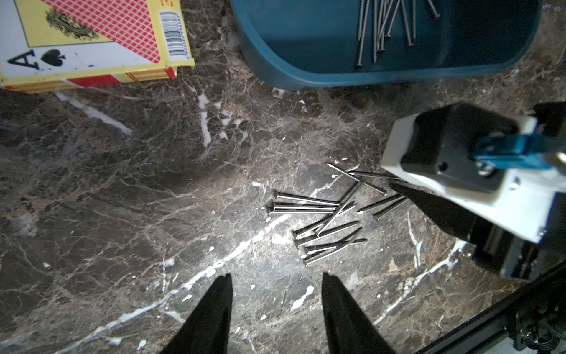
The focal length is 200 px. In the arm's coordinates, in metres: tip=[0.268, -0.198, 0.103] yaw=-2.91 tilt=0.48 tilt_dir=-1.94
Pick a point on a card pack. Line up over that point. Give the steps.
Card pack: pixel (92, 40)
Going straight down, the gripper lands at: (250, 223)
Gap right in the image ≈ -0.099 m
Gap up in the image ≈ 0.125 m
Image right, in the arm's axes = (cos(yaw), sin(yaw)) = (cos(-2.91), sin(-2.91)) = (-0.973, -0.230)
Image up, in the arm's axes = (-sin(yaw), cos(yaw)) = (0.230, -0.973)
Move = gap right × image right + gap up × image up = -0.099 × (-0.973, -0.230) + 0.125 × (0.230, -0.973) = (0.125, -0.099) m
New position = tip + move = (0.268, -0.198) + (0.125, -0.099) = (0.393, -0.297) m
Distance to move = √(0.125² + (-0.099)²) = 0.159 m
Already lined up (within 0.02 m)? 0.159 ≥ 0.02, so no
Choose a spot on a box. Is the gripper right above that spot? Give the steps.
Box: pixel (268, 67)
Going straight down, the gripper lands at: (250, 223)
Gap right in the image ≈ 0.003 m
Gap up in the image ≈ 0.105 m
Image right, in the arm's axes = (cos(yaw), sin(yaw)) = (cos(-2.91), sin(-2.91)) = (-0.973, -0.230)
Image up, in the arm's axes = (-sin(yaw), cos(yaw)) = (0.230, -0.973)
Move = gap right × image right + gap up × image up = 0.003 × (-0.973, -0.230) + 0.105 × (0.230, -0.973) = (0.021, -0.103) m
New position = tip + move = (0.268, -0.198) + (0.021, -0.103) = (0.289, -0.301) m
Distance to move = √(0.021² + (-0.103)²) = 0.105 m
Lined up (within 0.02 m)? 0.105 ≥ 0.02, so no
